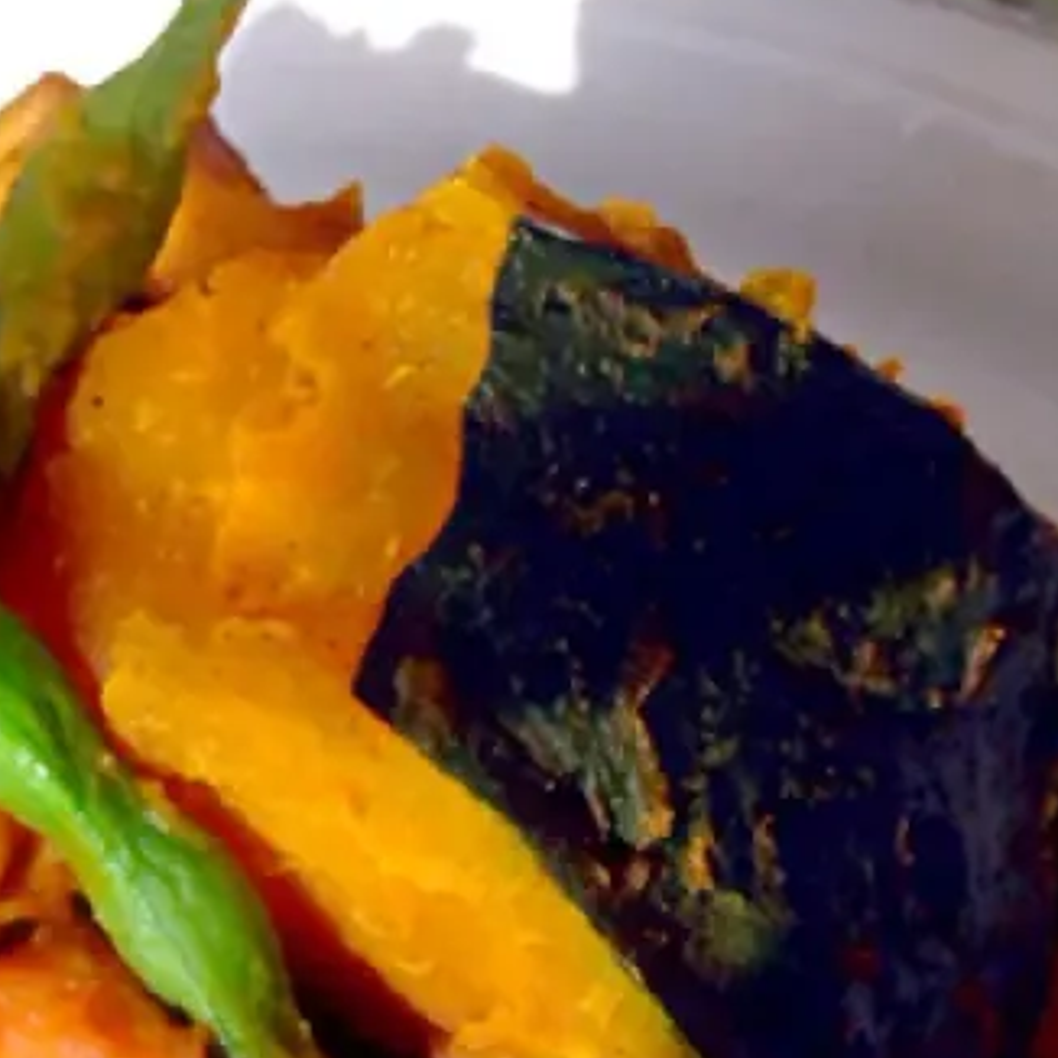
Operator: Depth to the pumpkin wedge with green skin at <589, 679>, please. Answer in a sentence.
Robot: From where the picture was taken, the pumpkin wedge with green skin at <589, 679> is about 8 inches away.
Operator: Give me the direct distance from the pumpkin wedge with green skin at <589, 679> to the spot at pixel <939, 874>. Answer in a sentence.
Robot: The pumpkin wedge with green skin at <589, 679> and the spot at pixel <939, 874> sit about 1 inch from each other.
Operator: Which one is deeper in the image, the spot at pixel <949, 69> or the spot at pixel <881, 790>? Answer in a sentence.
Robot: Seen from the camera, of the spot at pixel <881, 790> and the spot at pixel <949, 69> the further one is the spot at pixel <949, 69>.
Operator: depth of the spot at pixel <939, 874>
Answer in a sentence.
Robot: The camera is separated from the spot at pixel <939, 874> by 9 inches.
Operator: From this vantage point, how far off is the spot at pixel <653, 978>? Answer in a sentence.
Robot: From the viewpoint of this photo, the spot at pixel <653, 978> is 8 inches away.
